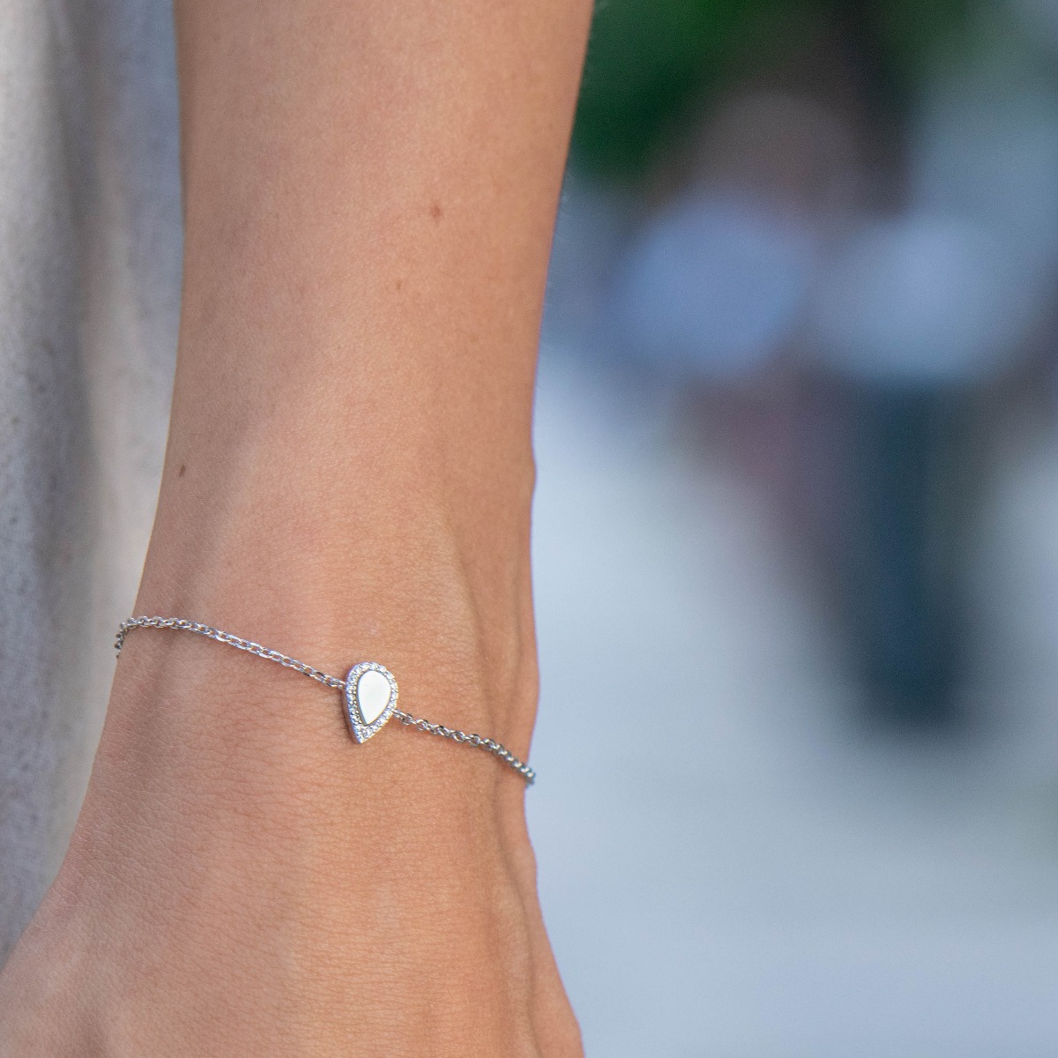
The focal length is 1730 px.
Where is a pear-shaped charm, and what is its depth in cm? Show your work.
Location: (369, 698)
Opposite edges: (363, 741), (374, 661)
Apparent size = √((374 − 363)² + (741 − 661)²) = 81 px
Real size ≈ 1.1 cm
Depth = focal length × real size / apparent size = 1730 × 1.1 / 81 = 23.5 cm
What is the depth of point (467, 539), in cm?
25.8
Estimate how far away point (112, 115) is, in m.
0.317
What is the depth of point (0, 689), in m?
0.294
